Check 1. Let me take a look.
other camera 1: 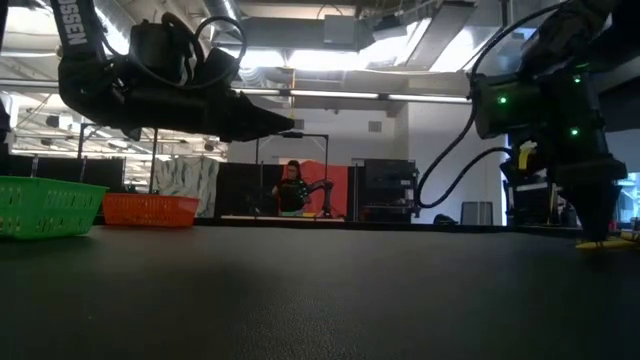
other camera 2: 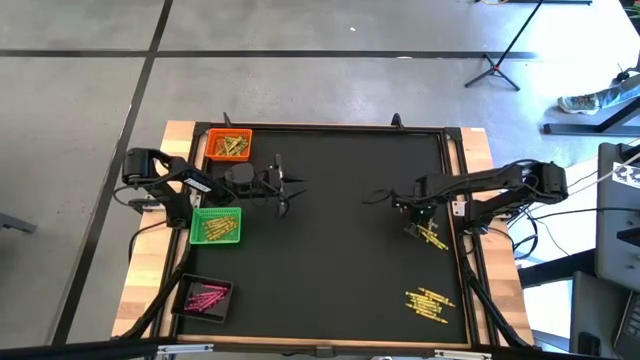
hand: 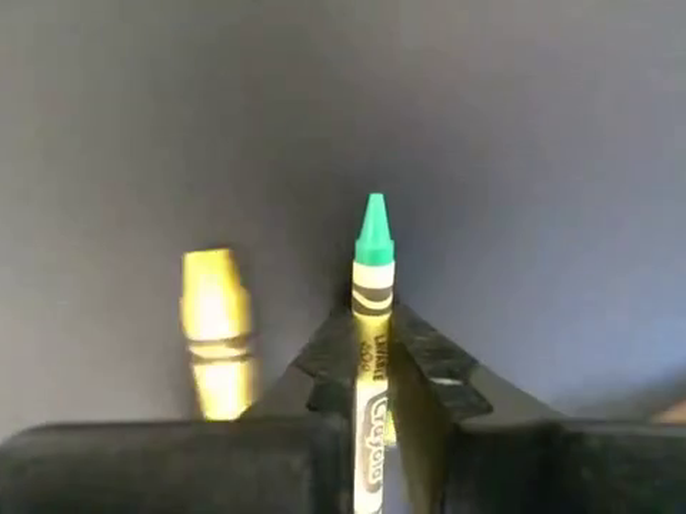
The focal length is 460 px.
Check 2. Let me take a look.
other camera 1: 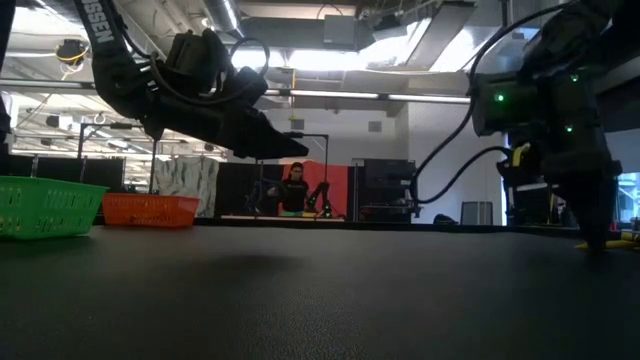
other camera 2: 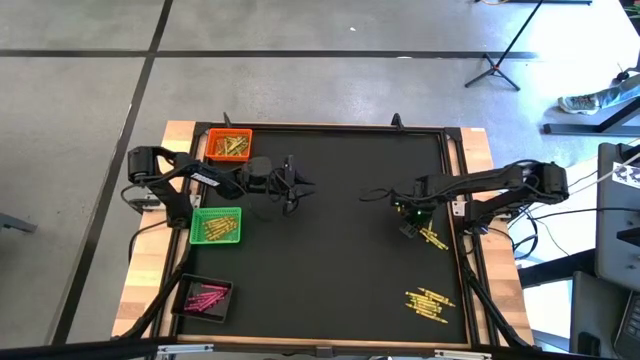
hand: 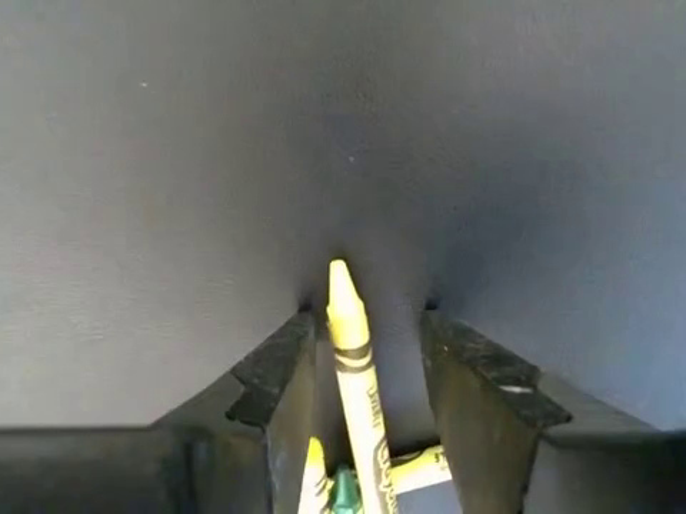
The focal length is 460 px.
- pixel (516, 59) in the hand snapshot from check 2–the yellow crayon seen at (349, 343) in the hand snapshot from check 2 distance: 7 cm
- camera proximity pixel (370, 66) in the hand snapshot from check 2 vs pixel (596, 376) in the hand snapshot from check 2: pixel (370, 66) in the hand snapshot from check 2
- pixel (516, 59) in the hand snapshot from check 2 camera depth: 8 cm
